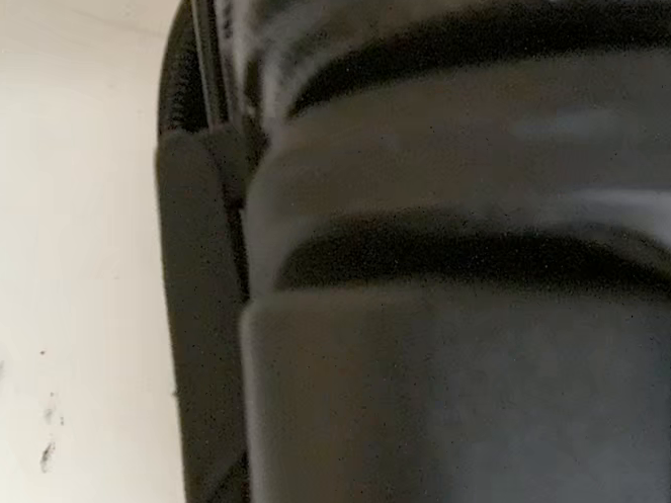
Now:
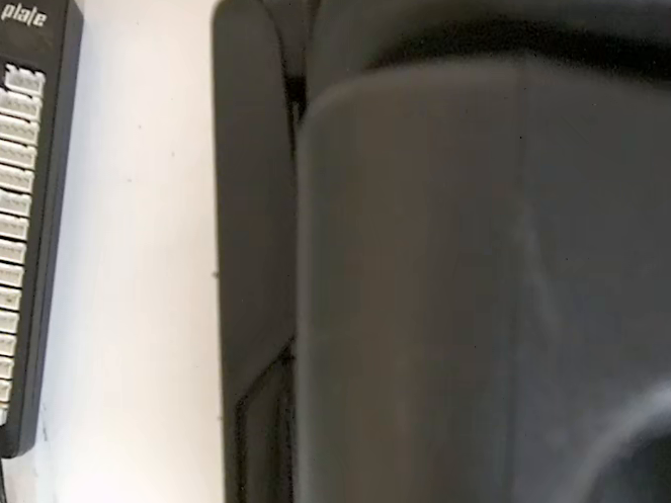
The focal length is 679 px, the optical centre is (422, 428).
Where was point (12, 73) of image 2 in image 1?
out of view
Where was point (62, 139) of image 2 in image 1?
out of view
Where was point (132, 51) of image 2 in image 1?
out of view
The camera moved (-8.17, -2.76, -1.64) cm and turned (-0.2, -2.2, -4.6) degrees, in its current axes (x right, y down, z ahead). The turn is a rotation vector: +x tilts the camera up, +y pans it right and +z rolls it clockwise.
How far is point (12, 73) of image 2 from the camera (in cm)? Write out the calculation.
Match in image 1: out of view, so can't triangulate
Estimated depth: about 20.4 cm
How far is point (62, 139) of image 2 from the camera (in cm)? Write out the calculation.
Match in image 1: out of view, so can't triangulate
Estimated depth: about 21.6 cm
